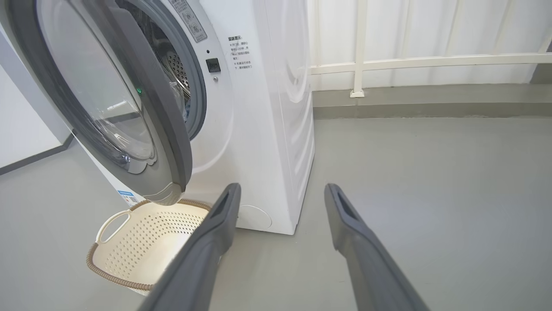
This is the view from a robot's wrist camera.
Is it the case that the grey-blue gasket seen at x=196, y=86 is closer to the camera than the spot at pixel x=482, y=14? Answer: Yes
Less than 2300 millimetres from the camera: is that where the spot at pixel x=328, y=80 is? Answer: Yes
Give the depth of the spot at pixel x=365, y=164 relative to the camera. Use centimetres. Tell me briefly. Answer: The spot at pixel x=365, y=164 has a depth from the camera of 77.0 centimetres.
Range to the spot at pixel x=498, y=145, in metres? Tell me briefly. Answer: Relative to the camera, the spot at pixel x=498, y=145 sits at a depth of 0.719 metres.
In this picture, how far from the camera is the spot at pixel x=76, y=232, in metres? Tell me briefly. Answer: Seen from the camera, the spot at pixel x=76, y=232 lies at a depth of 0.744 metres.
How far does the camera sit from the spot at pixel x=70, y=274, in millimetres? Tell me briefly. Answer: The spot at pixel x=70, y=274 appears at a camera distance of 597 millimetres.
